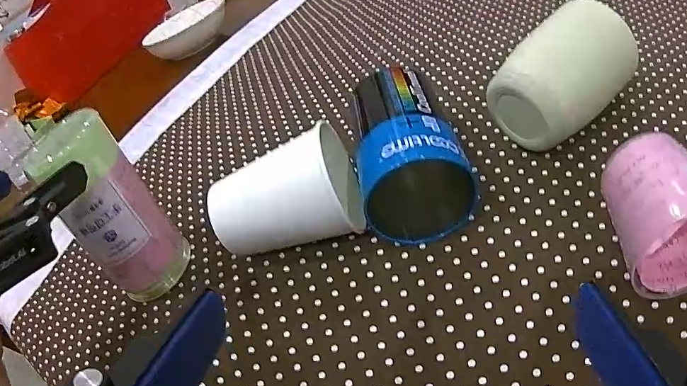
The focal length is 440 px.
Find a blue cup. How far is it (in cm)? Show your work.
Position in the image: (418, 166)
Edges: (355, 165), (461, 146)
Size in the image = √((461 − 355)² + (165 − 146)²) = 108 px
Physical size ≈ 6.1 cm
Distance = focal length × physical size / size in the image = 440 × 6.1 / 108 = 24.9 cm
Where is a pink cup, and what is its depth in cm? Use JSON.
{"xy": [673, 208], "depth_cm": 16.7}
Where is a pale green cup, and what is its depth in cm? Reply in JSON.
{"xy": [567, 74], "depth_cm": 25.8}
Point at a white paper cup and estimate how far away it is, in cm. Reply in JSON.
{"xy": [277, 208], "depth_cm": 24.8}
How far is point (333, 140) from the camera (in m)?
0.277
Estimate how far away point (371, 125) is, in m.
0.262
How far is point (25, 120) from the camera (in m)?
0.688
